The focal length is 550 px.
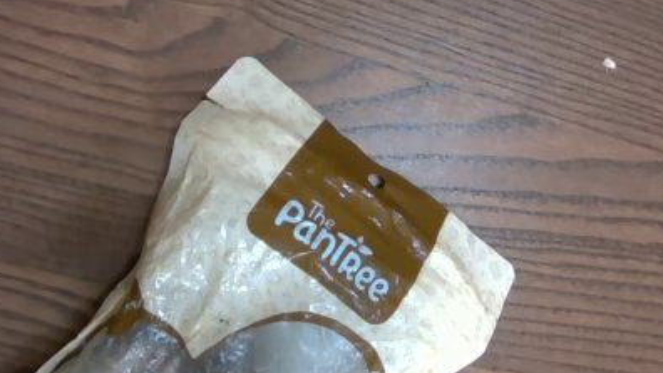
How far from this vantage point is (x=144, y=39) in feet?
0.755

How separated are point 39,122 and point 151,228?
6.8 cm

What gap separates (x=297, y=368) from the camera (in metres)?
0.208

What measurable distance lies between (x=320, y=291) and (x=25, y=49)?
6.07 inches

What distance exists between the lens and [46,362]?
0.726 feet

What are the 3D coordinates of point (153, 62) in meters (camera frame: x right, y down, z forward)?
(-0.074, -0.051, 0.230)

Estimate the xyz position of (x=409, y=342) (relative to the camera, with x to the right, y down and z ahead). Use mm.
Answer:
(32, 63, 217)

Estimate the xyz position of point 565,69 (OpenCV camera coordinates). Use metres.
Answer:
(0.108, -0.054, 0.254)

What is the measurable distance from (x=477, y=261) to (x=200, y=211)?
0.122 metres

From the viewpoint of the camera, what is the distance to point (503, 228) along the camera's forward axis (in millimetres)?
249

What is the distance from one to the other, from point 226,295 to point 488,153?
0.435 ft

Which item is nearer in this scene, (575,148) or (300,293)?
(300,293)

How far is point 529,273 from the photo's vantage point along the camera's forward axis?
250mm

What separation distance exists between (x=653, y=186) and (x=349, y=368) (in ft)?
0.563

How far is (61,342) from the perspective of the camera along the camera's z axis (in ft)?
0.730

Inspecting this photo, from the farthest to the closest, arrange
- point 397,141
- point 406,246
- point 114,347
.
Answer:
point 397,141
point 406,246
point 114,347

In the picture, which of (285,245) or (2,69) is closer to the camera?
(285,245)

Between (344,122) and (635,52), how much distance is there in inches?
5.68

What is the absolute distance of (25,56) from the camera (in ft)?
0.736

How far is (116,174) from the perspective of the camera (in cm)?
22.7

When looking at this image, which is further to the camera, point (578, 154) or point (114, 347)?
point (578, 154)

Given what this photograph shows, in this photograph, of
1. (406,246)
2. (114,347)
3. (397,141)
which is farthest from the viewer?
(397,141)

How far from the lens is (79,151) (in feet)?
0.741
